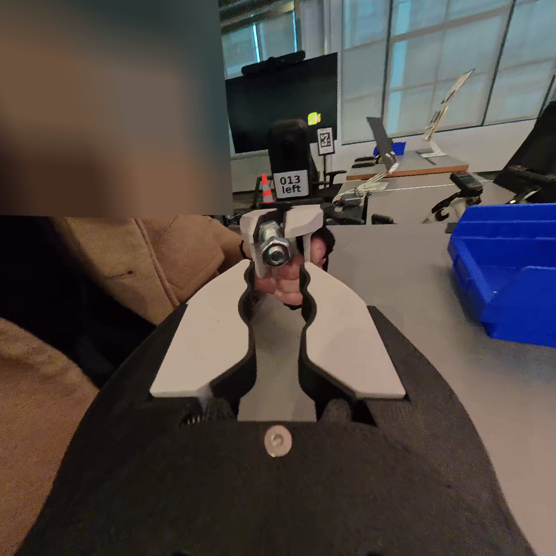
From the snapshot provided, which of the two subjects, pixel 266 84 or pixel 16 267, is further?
pixel 266 84

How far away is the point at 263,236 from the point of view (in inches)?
6.08

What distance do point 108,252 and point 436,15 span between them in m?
5.536

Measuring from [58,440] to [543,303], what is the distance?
0.412m

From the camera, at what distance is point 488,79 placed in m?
3.559

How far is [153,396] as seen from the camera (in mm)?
63

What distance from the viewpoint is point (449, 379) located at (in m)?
0.237

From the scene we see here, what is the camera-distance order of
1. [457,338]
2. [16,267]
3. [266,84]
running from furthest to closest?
[266,84]
[457,338]
[16,267]

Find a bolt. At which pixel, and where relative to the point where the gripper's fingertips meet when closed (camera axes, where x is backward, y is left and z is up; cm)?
[269,231], offset (-0.8, 0.6, 2.3)

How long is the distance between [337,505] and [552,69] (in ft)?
19.335

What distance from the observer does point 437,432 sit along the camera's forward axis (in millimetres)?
56

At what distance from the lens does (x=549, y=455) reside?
176mm

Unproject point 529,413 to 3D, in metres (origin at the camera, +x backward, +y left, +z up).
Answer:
(-0.201, -0.217, -0.117)

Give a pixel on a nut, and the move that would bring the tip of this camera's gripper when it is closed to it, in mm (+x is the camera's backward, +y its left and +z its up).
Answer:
(275,255), offset (0, 2, 6)

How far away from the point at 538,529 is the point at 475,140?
5416 mm

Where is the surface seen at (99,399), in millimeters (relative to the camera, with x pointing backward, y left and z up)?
(-61, 47, -32)

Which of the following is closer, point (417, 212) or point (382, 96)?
point (417, 212)

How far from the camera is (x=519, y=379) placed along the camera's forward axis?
0.227 m

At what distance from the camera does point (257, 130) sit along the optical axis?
3.656 meters
